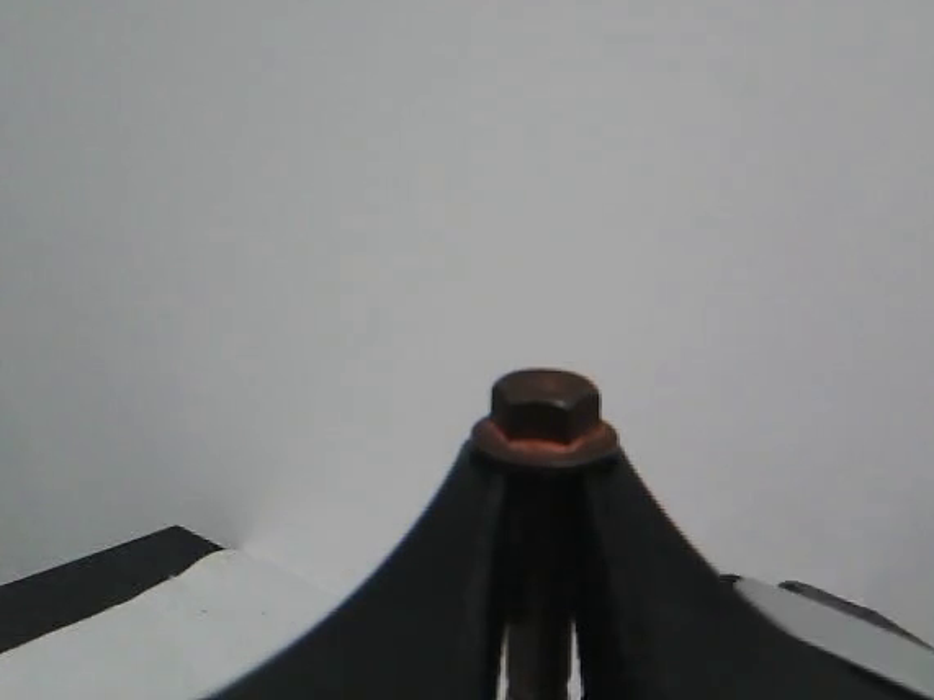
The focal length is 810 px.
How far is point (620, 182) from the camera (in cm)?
66.7
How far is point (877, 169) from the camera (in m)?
0.59
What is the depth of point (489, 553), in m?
0.09
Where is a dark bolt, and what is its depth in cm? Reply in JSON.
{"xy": [535, 404], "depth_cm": 10.5}
